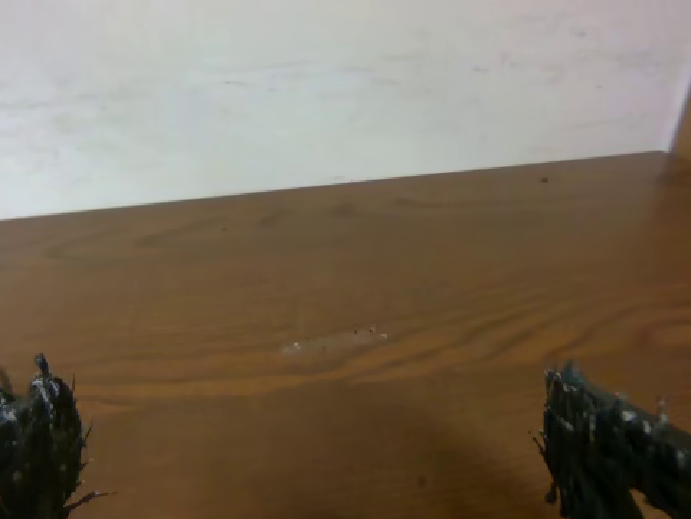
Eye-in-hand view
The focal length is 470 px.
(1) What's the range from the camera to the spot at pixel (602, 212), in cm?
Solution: 50.4 cm or so.
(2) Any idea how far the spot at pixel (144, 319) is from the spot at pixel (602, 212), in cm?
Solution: Roughly 46.0 cm.
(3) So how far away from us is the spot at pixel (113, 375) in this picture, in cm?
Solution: Estimated at 33.0 cm.
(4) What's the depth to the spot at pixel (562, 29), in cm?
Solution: Approximately 55.7 cm.
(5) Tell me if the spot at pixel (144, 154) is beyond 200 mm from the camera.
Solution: Yes
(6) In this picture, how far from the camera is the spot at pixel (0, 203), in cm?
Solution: Its depth is about 54.3 cm.
